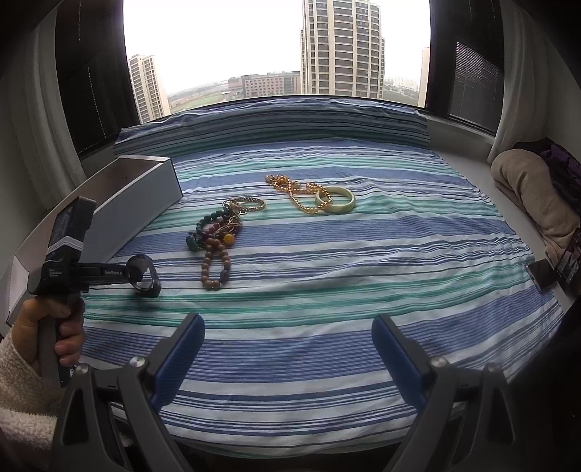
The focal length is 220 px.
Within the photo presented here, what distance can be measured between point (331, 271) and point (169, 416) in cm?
28.3

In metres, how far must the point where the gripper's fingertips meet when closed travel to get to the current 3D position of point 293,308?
0.14

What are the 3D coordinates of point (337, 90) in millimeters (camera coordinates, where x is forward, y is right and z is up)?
(692, 196, 629)

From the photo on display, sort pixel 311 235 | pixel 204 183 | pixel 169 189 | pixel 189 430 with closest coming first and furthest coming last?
pixel 189 430
pixel 311 235
pixel 169 189
pixel 204 183

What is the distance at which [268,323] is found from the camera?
10.10 inches

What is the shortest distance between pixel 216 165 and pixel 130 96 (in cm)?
62.4

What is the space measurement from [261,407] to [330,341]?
0.349 feet

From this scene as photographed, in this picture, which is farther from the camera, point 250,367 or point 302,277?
point 302,277

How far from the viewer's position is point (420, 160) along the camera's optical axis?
569 millimetres

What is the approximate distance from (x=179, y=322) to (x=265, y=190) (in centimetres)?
31.5

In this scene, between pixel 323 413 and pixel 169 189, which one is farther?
pixel 169 189

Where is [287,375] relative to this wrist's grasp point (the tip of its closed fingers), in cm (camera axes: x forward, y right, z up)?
(8.2, -0.1, -9.6)

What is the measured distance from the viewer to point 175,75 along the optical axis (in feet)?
1.97

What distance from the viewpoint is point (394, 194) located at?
0.43 meters

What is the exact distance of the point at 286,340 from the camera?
0.790 feet

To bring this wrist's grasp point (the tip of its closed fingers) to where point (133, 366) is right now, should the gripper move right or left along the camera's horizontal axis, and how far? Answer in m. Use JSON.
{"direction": "left", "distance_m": 0.062}

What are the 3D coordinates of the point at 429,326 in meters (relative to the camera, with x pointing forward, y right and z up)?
(0.231, 0.182, -0.097)

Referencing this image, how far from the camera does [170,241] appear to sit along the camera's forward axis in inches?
14.50

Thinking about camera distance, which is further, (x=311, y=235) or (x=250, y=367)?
(x=311, y=235)

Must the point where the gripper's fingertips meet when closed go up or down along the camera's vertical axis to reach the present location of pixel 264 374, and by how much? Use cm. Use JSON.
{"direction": "down", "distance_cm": 9.6}

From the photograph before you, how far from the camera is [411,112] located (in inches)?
24.26

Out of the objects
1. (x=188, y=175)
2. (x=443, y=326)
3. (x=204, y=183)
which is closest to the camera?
(x=443, y=326)

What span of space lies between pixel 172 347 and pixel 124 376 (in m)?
0.03

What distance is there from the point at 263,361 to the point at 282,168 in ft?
1.47

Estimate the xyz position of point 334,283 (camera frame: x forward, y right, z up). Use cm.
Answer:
(28.8, 6.2, -4.3)

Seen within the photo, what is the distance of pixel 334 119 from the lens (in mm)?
634

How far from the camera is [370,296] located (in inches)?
10.80
